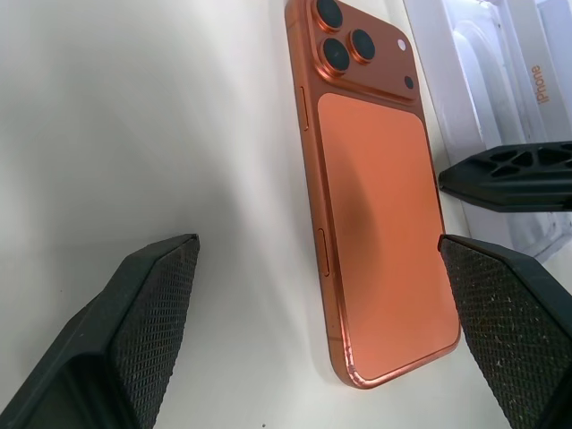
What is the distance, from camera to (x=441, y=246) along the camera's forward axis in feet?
0.330

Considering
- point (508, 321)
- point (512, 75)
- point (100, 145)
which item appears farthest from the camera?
point (512, 75)

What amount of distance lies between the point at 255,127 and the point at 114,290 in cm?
8.0

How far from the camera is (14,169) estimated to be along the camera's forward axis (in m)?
0.083

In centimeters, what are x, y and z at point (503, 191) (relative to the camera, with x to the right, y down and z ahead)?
(9.7, -1.0, 15.7)

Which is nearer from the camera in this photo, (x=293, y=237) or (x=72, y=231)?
(x=72, y=231)

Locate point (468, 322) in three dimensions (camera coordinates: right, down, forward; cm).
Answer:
(4.5, 2.7, 8.6)

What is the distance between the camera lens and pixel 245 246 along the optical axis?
11.5 centimetres

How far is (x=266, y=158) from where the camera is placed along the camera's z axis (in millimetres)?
127

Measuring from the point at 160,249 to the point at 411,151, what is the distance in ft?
0.405

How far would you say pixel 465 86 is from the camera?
7.39 inches

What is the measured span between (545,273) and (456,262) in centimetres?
2.4

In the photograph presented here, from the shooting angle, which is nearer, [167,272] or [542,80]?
[167,272]

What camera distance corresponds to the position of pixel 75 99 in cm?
9.2

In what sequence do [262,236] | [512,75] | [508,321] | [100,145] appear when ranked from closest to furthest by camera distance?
[508,321] → [100,145] → [262,236] → [512,75]

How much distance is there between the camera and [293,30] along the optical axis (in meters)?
0.133

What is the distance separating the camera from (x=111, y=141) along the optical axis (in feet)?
0.313

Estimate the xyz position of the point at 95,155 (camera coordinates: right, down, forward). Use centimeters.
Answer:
(-5.0, -1.6, 9.3)

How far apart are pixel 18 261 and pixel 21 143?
2.8 centimetres

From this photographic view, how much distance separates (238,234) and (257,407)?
53mm

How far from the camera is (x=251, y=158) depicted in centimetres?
12.3

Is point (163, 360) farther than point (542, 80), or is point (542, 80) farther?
point (542, 80)

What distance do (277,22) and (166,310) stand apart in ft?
0.396
